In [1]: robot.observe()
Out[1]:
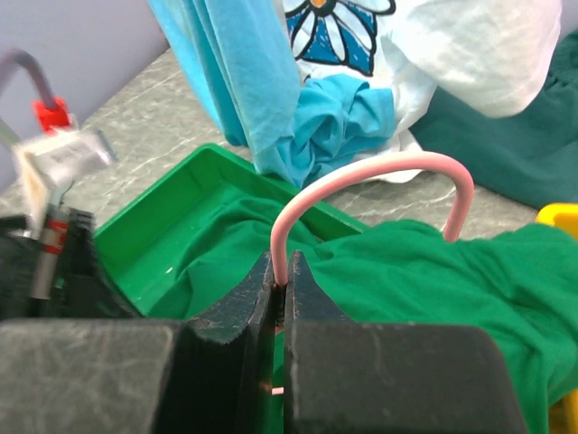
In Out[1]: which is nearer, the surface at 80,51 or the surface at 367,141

surface at 367,141

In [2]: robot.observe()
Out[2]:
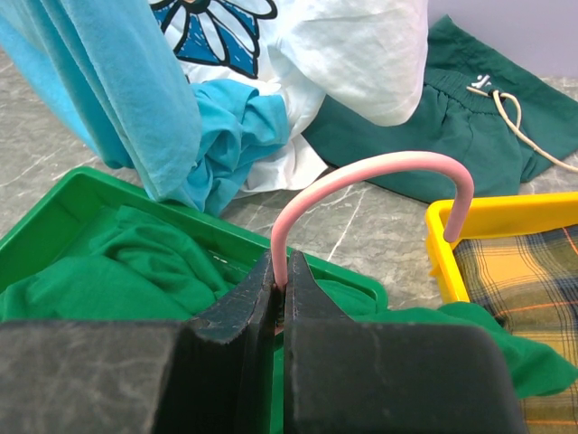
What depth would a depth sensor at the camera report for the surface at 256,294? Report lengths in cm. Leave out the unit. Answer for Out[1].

9.4

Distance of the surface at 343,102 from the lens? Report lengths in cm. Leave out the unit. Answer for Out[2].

36.3

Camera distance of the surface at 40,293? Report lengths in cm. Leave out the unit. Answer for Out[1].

21.0

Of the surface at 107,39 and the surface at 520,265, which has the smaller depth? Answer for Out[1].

surface at 520,265

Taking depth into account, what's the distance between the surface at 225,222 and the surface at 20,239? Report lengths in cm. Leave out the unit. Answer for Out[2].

21.1

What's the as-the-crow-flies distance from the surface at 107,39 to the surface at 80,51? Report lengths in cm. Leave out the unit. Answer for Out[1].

7.0

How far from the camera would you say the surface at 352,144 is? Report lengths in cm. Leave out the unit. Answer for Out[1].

44.9

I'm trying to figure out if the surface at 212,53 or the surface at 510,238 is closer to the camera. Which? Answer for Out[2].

surface at 510,238

